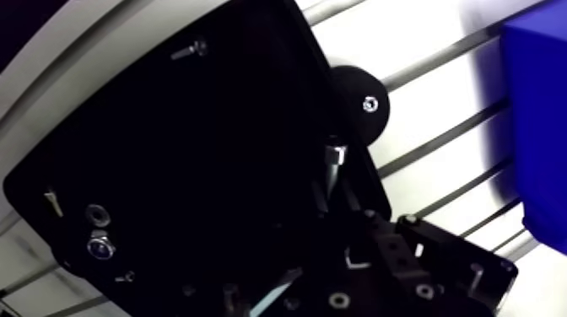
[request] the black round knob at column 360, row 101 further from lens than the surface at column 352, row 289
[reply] yep
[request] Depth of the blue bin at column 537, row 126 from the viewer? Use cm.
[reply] Estimated at 14.6 centimetres.
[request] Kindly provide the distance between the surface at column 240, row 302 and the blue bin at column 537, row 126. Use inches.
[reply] About 7.5 inches, straight-line.
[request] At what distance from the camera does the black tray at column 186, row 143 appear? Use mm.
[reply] Roughly 162 millimetres.
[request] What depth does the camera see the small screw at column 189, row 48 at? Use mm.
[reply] Looks like 133 millimetres.
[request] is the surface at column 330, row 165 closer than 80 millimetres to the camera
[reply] nope
